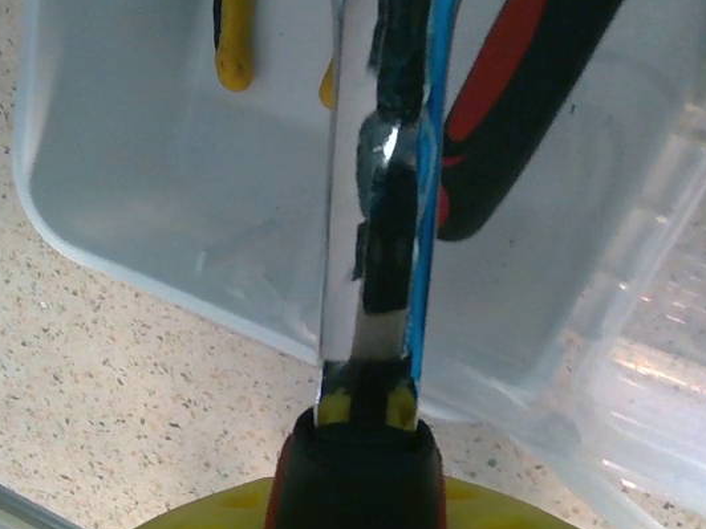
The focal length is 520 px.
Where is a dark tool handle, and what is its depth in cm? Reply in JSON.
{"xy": [544, 36], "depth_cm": 8.6}
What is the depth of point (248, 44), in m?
0.179
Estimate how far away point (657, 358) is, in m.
0.184
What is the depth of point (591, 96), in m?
0.163
